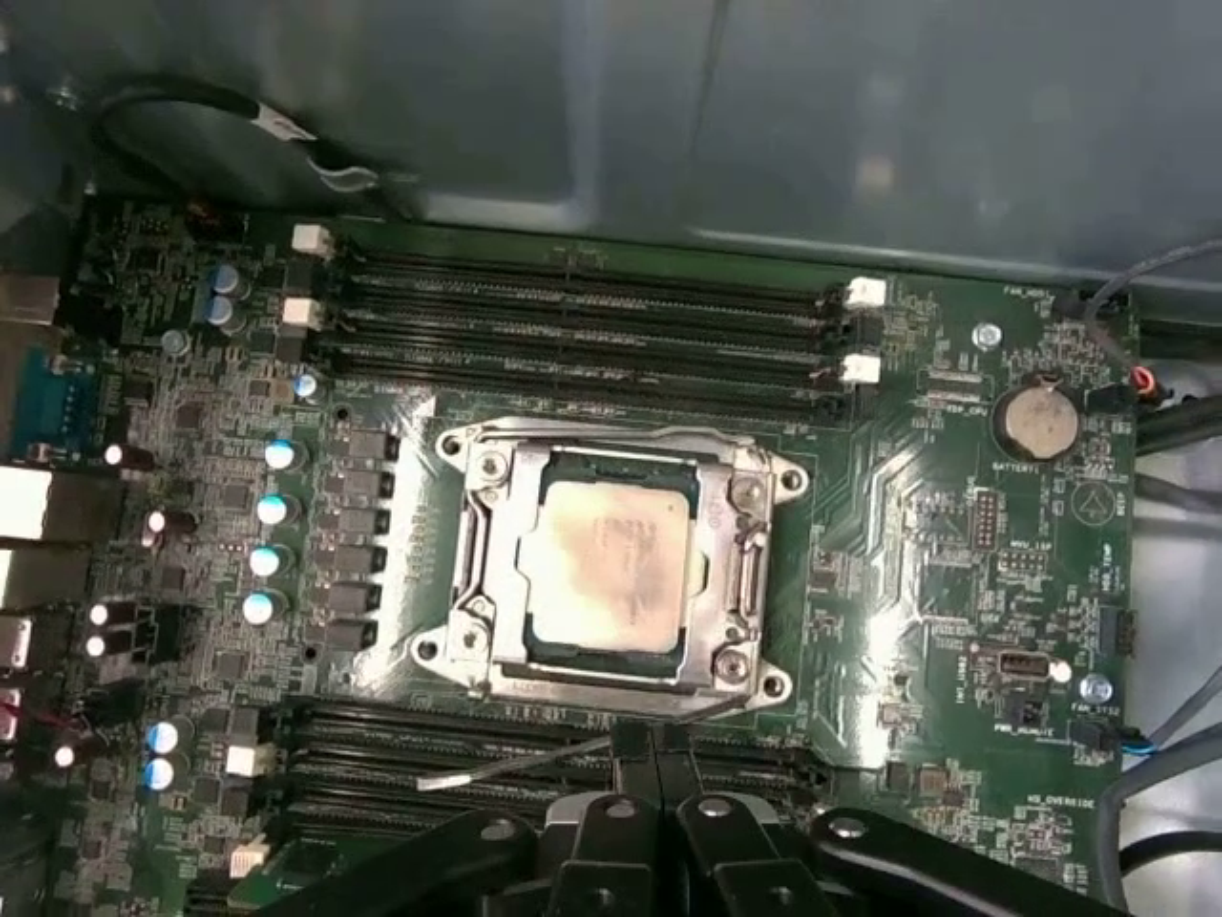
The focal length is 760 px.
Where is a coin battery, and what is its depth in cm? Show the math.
Pixel: (1039, 417)
Endpoints: (999, 442), (1076, 403)
Size in pixels = √((1076 - 999)² + (442 - 403)²) = 86 px
Actual size ≈ 2.4 cm
Depth = focal length × actual size / size in pixels = 760 × 2.4 / 86 = 21.2 cm
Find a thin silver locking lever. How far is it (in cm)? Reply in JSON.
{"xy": [447, 780], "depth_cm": 19.6}
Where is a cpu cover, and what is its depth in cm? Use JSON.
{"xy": [736, 574], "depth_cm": 20.1}
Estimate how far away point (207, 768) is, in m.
0.202
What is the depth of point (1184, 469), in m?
0.226
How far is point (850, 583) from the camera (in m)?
0.207
